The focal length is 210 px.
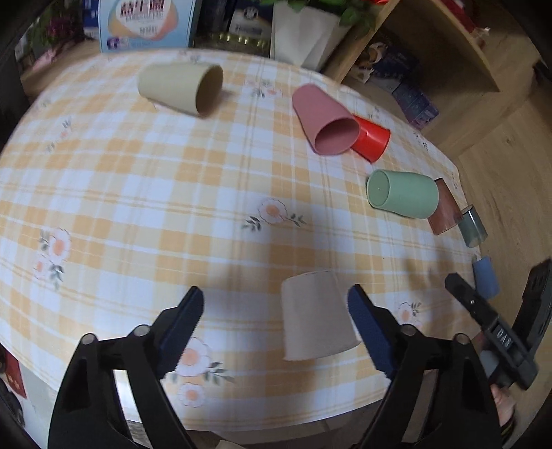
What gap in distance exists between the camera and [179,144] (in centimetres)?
21.6

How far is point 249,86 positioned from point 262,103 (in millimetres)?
54

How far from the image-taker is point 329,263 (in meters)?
0.224

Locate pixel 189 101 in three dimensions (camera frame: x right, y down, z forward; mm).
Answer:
(-97, -146, 196)

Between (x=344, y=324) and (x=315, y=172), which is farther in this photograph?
(x=315, y=172)

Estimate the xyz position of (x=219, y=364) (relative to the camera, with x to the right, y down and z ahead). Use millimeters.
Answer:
(-48, 117, 154)

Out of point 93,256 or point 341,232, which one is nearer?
point 93,256

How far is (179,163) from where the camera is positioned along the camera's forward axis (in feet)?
0.681

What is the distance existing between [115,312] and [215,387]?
0.361 ft

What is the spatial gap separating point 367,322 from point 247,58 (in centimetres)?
47.9

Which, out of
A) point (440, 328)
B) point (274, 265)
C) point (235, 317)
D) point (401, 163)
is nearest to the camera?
point (235, 317)

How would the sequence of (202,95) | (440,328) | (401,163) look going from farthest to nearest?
(401,163) → (440,328) → (202,95)

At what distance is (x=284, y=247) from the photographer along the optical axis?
0.213 meters

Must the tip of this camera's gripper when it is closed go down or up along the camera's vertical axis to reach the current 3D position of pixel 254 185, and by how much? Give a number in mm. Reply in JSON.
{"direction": "up", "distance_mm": 83}

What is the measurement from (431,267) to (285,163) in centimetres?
29.6

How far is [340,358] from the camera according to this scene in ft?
0.617

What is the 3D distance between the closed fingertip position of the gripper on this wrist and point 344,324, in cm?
6.3

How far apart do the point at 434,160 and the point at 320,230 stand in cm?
51.4

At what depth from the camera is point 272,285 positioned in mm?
196

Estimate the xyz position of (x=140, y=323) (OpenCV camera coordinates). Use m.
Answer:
(-0.115, 0.081, 0.144)

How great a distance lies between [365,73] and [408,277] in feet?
2.061

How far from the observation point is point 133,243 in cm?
16.5

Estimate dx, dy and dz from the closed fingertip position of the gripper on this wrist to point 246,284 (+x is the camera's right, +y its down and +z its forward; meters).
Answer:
(-0.025, 0.015, 0.058)

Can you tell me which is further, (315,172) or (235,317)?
(315,172)

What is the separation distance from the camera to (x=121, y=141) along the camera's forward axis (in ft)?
0.630

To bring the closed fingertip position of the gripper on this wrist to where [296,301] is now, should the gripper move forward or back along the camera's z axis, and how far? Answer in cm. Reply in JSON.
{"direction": "forward", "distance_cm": 2.8}

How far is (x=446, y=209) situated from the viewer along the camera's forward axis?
284mm
